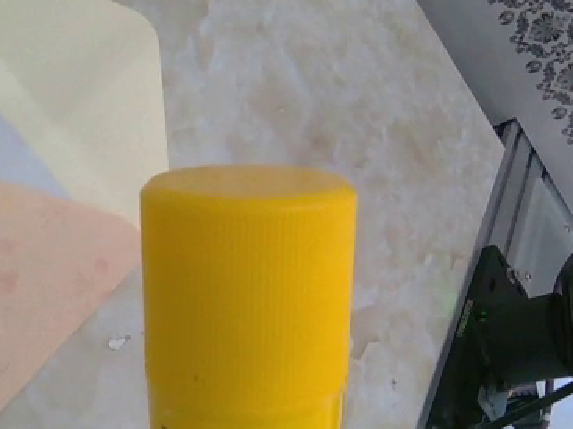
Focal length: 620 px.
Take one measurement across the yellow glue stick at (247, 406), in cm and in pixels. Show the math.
True span ≈ 2.1 cm
Endpoints: (150, 406), (341, 406)
Apparent span = 341 - 150 = 191 px
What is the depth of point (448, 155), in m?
0.545
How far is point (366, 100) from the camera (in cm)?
47.0
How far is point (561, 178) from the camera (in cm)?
69.7
